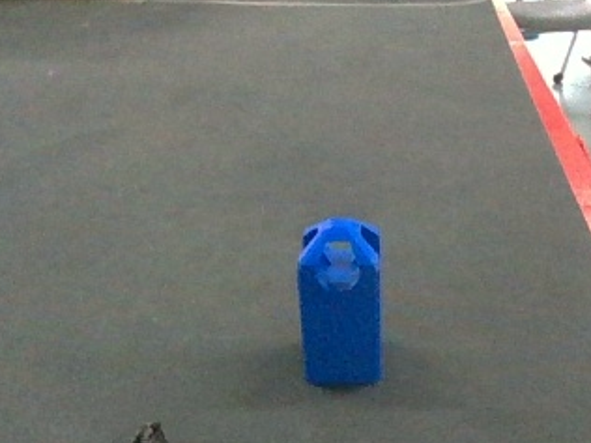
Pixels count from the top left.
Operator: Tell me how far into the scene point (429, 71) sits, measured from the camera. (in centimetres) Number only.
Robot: 103.8
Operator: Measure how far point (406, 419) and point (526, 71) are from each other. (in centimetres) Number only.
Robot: 73.7
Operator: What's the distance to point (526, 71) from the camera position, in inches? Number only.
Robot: 40.1
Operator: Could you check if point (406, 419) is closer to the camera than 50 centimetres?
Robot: Yes
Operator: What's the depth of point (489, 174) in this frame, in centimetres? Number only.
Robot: 72.5
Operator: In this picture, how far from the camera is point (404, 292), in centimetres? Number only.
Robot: 53.5
